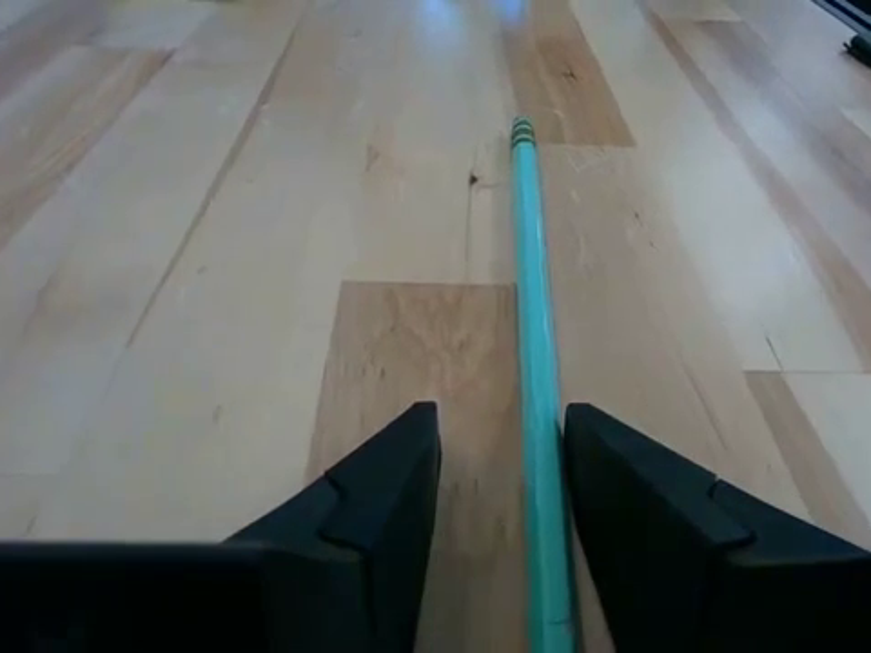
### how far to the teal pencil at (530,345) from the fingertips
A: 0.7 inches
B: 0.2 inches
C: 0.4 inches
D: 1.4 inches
D

